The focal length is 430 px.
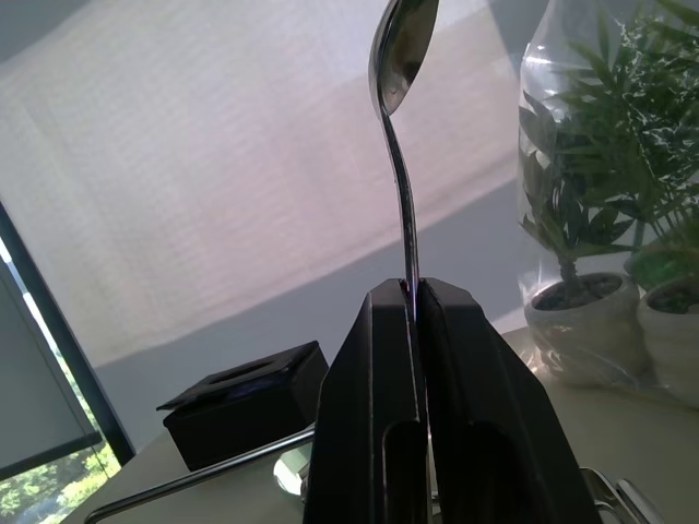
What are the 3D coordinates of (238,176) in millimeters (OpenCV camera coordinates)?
(-214, -170, 853)

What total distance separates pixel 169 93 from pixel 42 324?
26.14 inches

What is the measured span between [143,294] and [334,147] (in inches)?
21.25

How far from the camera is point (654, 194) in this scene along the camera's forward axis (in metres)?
0.311

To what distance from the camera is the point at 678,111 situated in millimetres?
286

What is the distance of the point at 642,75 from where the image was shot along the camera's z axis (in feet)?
0.975

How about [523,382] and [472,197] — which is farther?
[472,197]

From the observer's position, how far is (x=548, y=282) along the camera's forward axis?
0.428m

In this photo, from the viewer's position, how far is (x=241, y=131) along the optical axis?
83.3 centimetres

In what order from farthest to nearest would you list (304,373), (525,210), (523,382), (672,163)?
(304,373), (525,210), (672,163), (523,382)

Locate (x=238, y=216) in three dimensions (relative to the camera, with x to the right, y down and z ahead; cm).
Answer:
(-21.8, -9.1, 87.1)

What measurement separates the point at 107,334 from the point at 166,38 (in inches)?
26.25

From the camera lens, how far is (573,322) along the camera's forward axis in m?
0.370

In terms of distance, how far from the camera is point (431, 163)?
77.7 cm

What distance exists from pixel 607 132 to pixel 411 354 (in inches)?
13.04

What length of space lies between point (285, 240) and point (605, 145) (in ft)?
2.058

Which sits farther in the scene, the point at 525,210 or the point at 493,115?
the point at 493,115

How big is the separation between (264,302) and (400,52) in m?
0.830

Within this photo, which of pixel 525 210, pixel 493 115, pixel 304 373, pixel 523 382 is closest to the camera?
pixel 523 382

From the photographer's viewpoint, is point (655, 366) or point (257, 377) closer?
point (655, 366)

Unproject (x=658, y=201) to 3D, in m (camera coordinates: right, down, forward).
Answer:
(0.229, -0.044, 0.312)

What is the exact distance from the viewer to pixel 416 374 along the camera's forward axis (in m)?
0.065

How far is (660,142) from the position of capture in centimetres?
29.4
